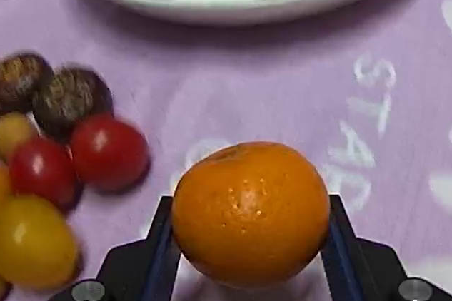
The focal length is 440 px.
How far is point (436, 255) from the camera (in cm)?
14.5
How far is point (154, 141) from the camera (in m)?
0.191
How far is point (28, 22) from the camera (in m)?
0.256
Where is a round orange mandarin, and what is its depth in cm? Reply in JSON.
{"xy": [250, 212], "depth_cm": 9.8}
